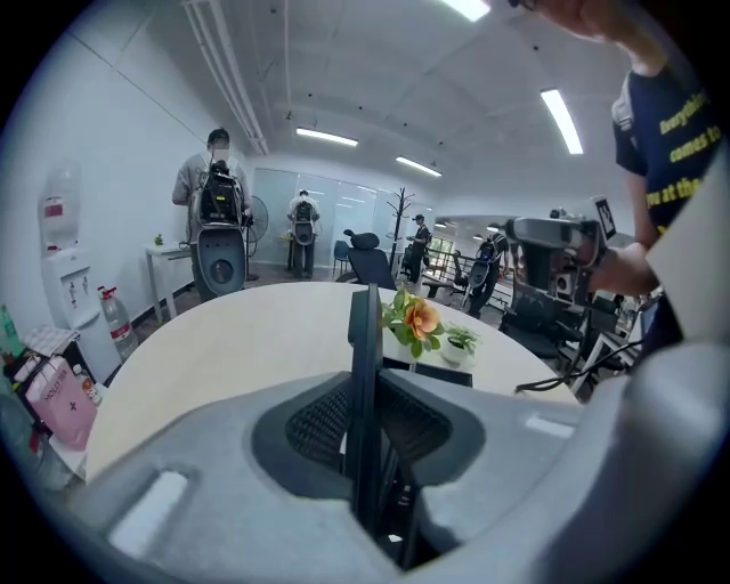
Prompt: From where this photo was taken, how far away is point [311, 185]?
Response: 380.0 cm

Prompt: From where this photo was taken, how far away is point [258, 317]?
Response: 39.3 cm

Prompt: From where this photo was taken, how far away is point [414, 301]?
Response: 26.2 cm

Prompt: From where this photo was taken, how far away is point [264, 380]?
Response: 23.2 cm

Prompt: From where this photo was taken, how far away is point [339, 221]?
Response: 434.2 cm

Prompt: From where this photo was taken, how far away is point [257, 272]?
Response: 324.0 cm

